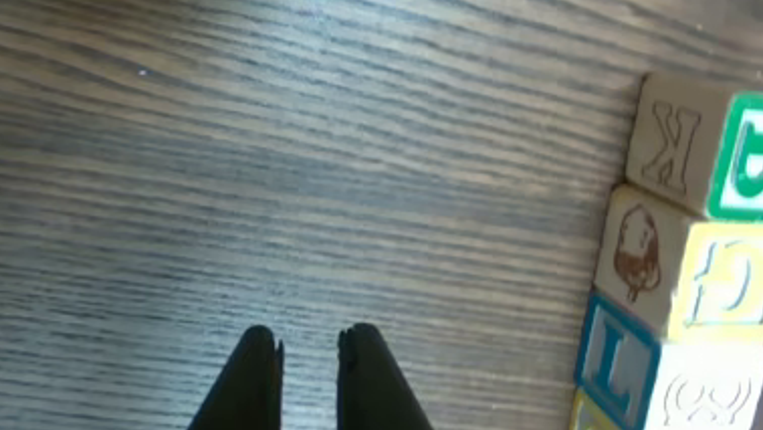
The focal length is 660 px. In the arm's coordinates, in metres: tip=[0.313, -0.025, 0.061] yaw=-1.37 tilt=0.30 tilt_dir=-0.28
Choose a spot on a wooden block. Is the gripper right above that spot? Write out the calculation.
Wooden block: at (731, 148)
Where the gripper would land: (256, 211)
Gap right in the image ≈ 0.103 m
Gap up in the image ≈ 0.022 m
Image right, in the arm's axes = (cos(yaw), sin(yaw)) = (cos(-1.37), sin(-1.37)) = (0.199, -0.980)
Image up, in the arm's axes = (-sin(yaw), cos(yaw)) = (0.980, 0.199)
Move = gap right × image right + gap up × image up = 0.103 × (0.199, -0.980) + 0.022 × (0.980, 0.199) = (0.042, -0.097) m
Goal = tip + move = (0.313, -0.025) + (0.042, -0.097) = (0.355, -0.122) m
Length of the move = √(0.042² + (-0.097)²) = 0.106 m
Lined up (within 0.02 m)? 0.106 ≥ 0.02, so no
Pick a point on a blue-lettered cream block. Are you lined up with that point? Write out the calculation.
Blue-lettered cream block: at (677, 390)
Where the gripper would land: (256, 211)
Gap right in the image ≈ 0.100 m
Gap up in the image ≈ -0.040 m
Image right, in the arm's axes = (cos(yaw), sin(yaw)) = (cos(-1.37), sin(-1.37)) = (0.199, -0.980)
Image up, in the arm's axes = (-sin(yaw), cos(yaw)) = (0.980, 0.199)
Move = gap right × image right + gap up × image up = 0.100 × (0.199, -0.980) + (-0.040) × (0.980, 0.199) = (-0.019, -0.106) m
Goal = tip + move = (0.313, -0.025) + (-0.019, -0.106) = (0.294, -0.131) m
Length of the move = √((-0.019)² + (-0.106)²) = 0.108 m
Lined up (within 0.02 m)? 0.108 ≥ 0.02, so no
